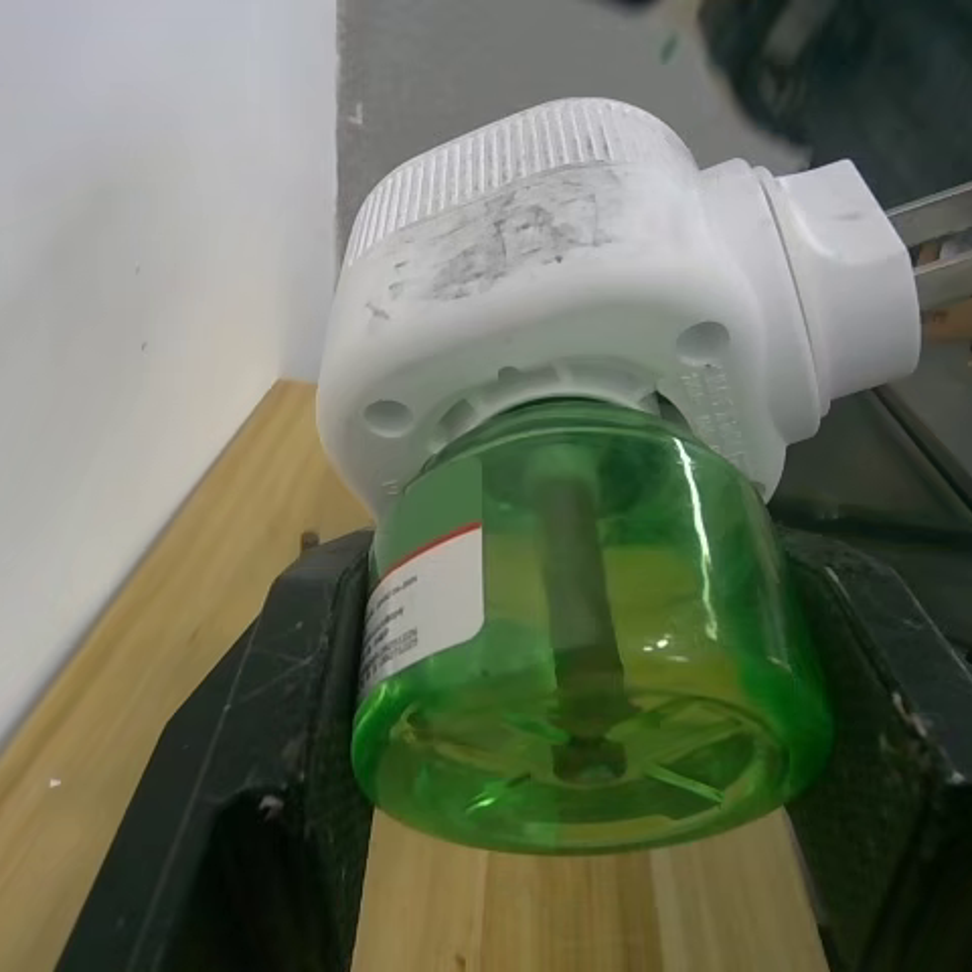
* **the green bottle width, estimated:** 38 mm
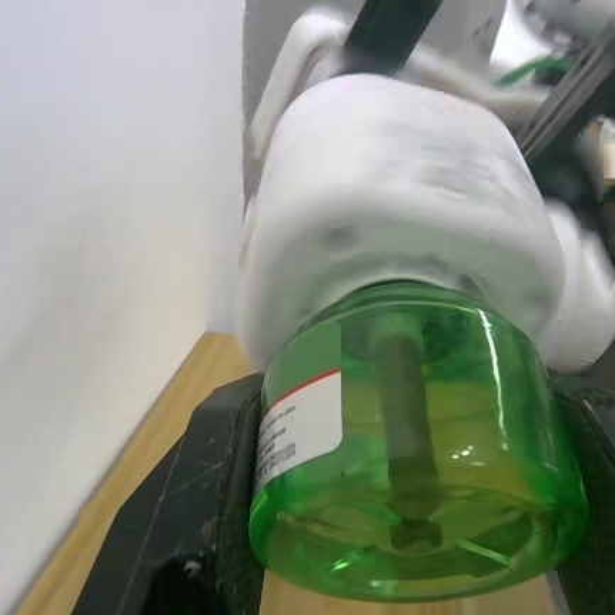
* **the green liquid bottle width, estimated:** 40 mm
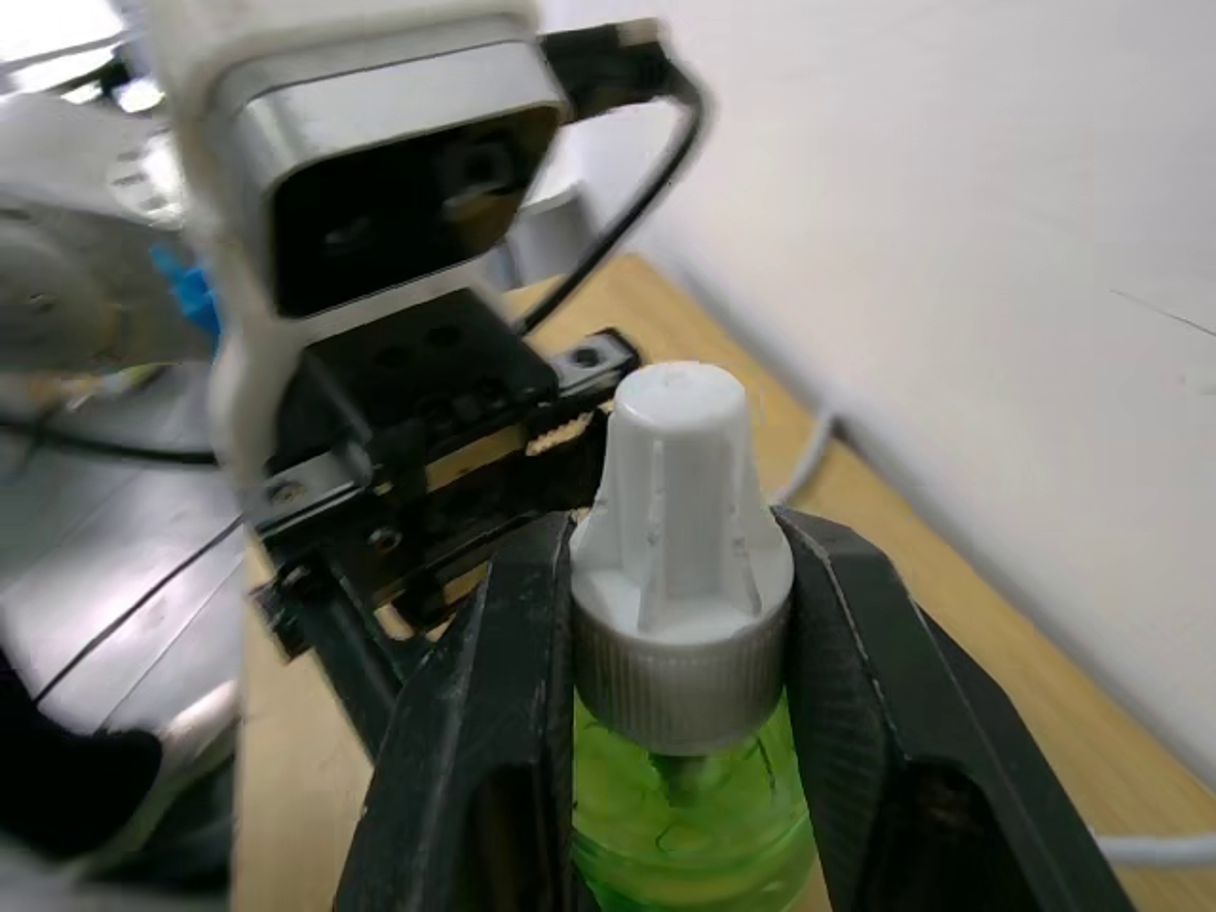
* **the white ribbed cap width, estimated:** 24 mm
